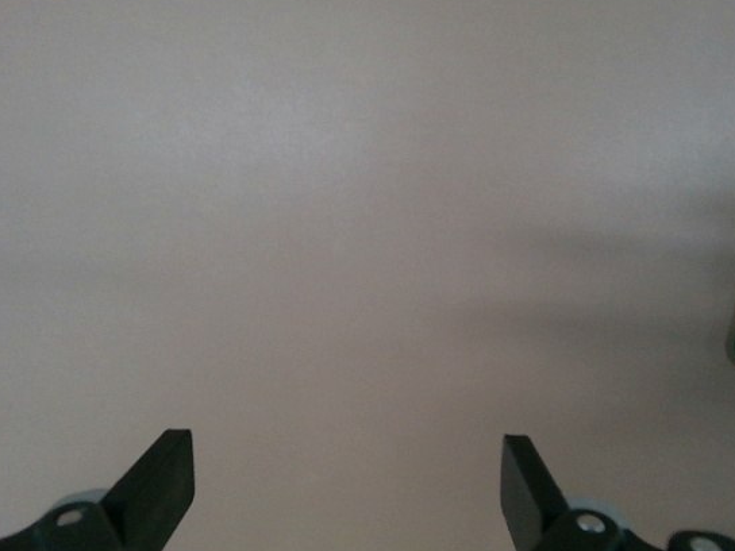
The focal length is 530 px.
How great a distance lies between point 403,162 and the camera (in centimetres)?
56.1

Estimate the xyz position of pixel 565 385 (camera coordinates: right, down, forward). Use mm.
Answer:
(224, 124, 587)

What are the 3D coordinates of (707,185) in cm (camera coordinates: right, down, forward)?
(35.6, -9.4, 53.4)

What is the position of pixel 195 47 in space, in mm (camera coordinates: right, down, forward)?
(-185, -245, 562)

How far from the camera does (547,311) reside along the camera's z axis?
574 millimetres

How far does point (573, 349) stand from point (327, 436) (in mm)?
302

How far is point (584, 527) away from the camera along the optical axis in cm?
10.3

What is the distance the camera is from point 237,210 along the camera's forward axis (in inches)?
23.18

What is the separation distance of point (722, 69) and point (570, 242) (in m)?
0.23

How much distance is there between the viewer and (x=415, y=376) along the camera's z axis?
60.2cm

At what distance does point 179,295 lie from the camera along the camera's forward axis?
2.013 ft

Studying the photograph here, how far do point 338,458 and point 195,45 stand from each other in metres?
0.49

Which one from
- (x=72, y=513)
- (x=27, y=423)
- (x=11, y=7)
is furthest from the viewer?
(x=27, y=423)

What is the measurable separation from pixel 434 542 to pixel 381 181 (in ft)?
1.43

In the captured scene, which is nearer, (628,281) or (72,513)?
(72,513)

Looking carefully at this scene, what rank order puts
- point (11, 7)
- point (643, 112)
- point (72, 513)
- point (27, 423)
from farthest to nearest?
1. point (27, 423)
2. point (11, 7)
3. point (643, 112)
4. point (72, 513)

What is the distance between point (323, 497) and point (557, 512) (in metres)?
0.58

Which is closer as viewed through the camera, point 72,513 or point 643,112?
point 72,513

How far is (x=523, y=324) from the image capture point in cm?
57.9

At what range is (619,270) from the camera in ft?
1.83

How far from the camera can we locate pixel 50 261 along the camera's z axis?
622 millimetres

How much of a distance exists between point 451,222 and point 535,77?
0.565 feet

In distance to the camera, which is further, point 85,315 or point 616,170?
point 85,315
